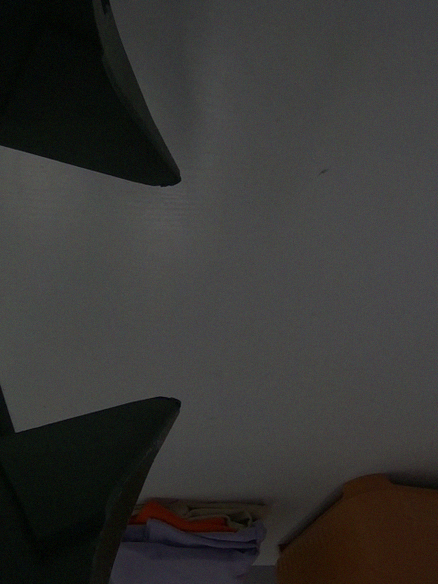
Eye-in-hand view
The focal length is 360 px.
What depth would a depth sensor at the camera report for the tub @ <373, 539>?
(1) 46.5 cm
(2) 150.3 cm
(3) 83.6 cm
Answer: 1
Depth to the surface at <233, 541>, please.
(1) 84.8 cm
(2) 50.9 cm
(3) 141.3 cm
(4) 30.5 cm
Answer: 2
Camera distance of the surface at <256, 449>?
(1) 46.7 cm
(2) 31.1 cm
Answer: 1
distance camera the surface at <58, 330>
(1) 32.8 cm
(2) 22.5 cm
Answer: 1
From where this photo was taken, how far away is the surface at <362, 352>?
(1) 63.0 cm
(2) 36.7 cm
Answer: 2
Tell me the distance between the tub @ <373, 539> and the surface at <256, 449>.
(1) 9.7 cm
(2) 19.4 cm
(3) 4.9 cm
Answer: 2
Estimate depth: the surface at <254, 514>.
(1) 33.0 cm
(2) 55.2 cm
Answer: 2
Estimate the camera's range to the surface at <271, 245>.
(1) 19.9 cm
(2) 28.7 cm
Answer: 2
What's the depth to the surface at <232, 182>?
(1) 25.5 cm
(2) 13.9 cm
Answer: 1
